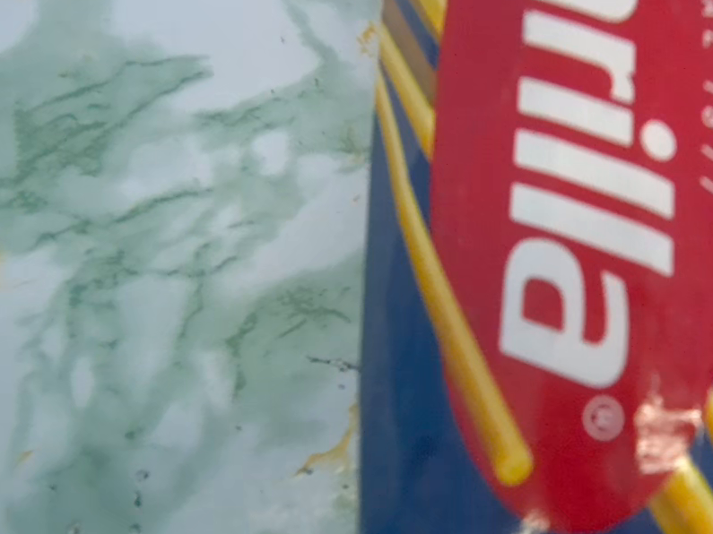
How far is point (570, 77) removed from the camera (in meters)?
0.071

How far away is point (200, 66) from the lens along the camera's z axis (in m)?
0.138

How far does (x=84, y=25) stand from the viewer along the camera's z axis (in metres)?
0.147

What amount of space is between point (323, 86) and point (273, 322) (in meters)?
0.044

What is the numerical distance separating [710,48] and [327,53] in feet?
0.258

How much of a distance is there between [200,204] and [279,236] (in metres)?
0.016

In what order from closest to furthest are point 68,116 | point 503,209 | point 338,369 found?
point 503,209
point 338,369
point 68,116

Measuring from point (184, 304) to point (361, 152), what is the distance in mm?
42

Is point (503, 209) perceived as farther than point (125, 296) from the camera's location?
No

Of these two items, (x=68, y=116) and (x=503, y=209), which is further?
(x=68, y=116)

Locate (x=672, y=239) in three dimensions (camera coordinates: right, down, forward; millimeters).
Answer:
(36, -3, 63)

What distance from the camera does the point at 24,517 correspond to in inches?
5.07

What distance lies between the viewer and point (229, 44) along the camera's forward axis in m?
0.137

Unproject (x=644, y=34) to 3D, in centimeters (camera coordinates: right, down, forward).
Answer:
(3.5, -2.8, 7.0)

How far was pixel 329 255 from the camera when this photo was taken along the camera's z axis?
0.121 meters

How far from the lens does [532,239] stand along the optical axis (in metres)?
0.066

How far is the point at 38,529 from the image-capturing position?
0.128 m

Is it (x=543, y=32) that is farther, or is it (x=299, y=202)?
(x=299, y=202)

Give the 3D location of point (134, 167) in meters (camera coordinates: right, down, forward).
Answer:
(-0.039, -0.017, 0.137)

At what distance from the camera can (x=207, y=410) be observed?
0.122m

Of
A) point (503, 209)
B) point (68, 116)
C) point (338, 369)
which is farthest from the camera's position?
point (68, 116)

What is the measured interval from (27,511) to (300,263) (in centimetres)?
6.2
